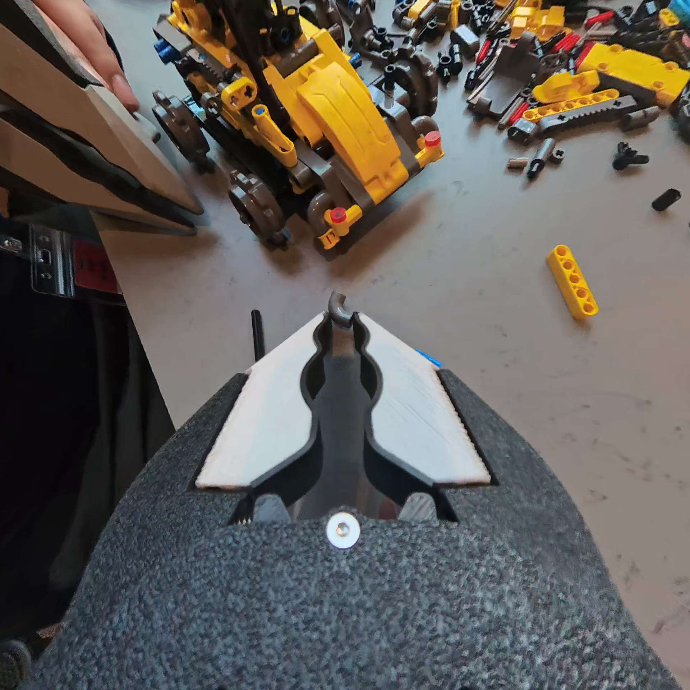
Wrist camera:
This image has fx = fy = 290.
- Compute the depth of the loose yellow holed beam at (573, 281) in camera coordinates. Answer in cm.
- 14.9 cm
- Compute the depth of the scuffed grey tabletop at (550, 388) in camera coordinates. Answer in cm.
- 14.0 cm
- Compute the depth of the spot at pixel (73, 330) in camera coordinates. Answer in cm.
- 24.7 cm
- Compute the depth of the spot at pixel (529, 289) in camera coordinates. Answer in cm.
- 15.4 cm
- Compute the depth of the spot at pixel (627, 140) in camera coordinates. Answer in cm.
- 17.0 cm
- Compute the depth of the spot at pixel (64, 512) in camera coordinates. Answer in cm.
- 23.3 cm
